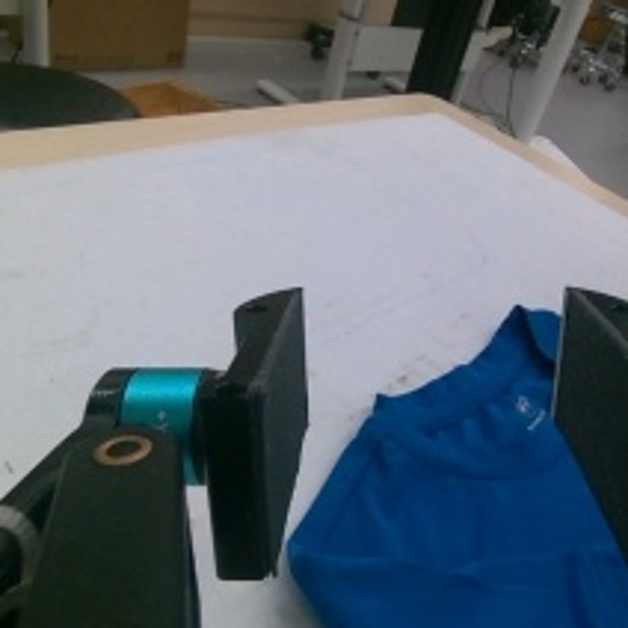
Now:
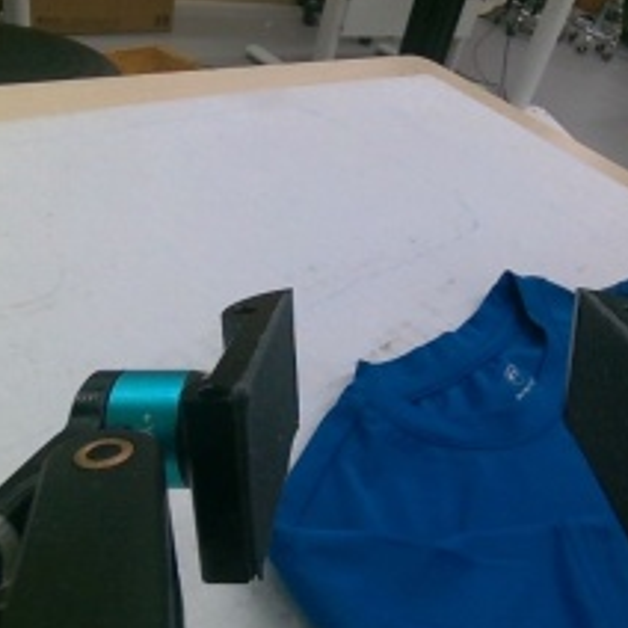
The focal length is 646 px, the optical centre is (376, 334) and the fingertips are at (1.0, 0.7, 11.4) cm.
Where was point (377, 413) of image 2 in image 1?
[396, 444]
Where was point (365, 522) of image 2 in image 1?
[386, 549]
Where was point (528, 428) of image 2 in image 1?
[540, 458]
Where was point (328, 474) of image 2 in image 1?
[350, 504]
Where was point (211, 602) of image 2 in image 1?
[242, 626]
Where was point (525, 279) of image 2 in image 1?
[534, 313]
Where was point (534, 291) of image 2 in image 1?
[543, 324]
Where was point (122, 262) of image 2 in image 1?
[151, 300]
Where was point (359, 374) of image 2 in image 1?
[378, 407]
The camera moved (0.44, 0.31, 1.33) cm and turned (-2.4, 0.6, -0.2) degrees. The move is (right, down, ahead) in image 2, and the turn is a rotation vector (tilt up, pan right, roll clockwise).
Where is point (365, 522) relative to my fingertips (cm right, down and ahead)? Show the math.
In image 1: (386, 549)
Lens distortion: small
Without the rotation = (386, 549) rotated by (2.4, -0.6, 0.2) degrees = (378, 519)
Shift in x = 378 - 365 = 13 px
Pixels from centre = 378 - 376 = 2 px
Depth = (focal length × move right - pixels from centre × move ahead) / shift = (646 × 0.44 - 2 × 1.33) / 13 = (284.24 - 2.66) / 13 = 281.58 / 13 = 21.7 cm
Right of the camera = (x - centre x) × depth / focal length = (365 - 376) × 21.7 / 646 = -0.4 cm
Down from the camera = (y - centre y) × depth / focal length = (522 - 334) × 21.7 / 646 = 6.3 cm
Offset = (right, down, depth) - fingertips = (-0.4, 6.3, 21.7) - (1.0, 0.7, 11.4) = (-1.4, 5.6, 10.3) cm
Between the fingers? no
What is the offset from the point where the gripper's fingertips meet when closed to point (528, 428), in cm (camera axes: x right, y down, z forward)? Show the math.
In image 1: (540, 458)
Lens distortion: small
Without the rotation = (540, 458) rotated by (2.4, -0.6, 0.2) degrees = (531, 430)
Shift in x = 531 - 528 = 3 px, too small to triangulate
Estimated depth ≈ 28.0 cm
Right of the camera = (x - centre x) × depth / focal length = (528 - 376) × 28.0 / 646 = 6.6 cm
Down from the camera = (y - centre y) × depth / focal length = (428 - 334) × 28.0 / 646 = 4.1 cm
Offset = (right, down, depth) - fingertips = (6.6, 4.1, 28.0) - (1.0, 0.7, 11.4) = (5.6, 3.4, 16.6) cm
Between the fingers? no
